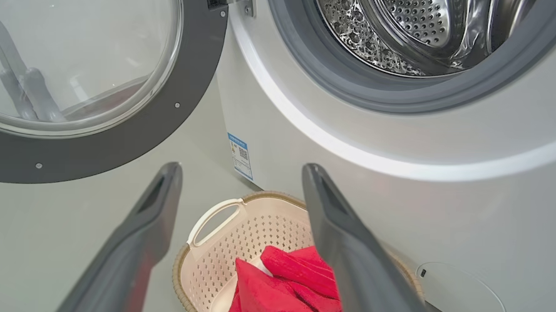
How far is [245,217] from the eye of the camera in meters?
0.512

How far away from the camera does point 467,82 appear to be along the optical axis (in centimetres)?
31.2

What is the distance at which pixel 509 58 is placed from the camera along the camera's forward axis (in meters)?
0.279

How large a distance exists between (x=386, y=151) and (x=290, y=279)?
0.212 meters

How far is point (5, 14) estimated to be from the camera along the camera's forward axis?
26.0 cm

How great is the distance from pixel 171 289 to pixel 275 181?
274 mm

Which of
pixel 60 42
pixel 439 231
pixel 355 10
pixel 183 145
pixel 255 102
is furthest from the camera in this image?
pixel 183 145

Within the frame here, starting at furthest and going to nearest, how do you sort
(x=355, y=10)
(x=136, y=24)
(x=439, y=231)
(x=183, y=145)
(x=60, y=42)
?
1. (x=183, y=145)
2. (x=355, y=10)
3. (x=439, y=231)
4. (x=136, y=24)
5. (x=60, y=42)

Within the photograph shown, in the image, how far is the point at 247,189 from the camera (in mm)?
713

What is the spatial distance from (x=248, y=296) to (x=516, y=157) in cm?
32.2

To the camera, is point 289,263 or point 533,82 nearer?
point 533,82

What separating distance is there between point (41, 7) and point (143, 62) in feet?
0.406

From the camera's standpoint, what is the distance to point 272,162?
1.918ft

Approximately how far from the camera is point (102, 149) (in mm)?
392

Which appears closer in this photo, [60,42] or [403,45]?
[60,42]

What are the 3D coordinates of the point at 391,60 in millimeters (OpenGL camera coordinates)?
(222, 189, -638)

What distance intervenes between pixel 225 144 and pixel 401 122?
55.6 centimetres

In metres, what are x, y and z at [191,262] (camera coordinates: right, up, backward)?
(-0.124, -0.155, -0.435)

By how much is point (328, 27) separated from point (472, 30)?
0.310 meters

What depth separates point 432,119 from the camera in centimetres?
35.8

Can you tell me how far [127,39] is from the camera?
348 mm

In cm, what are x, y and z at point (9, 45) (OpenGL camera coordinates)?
(-27.9, 11.5, -27.2)
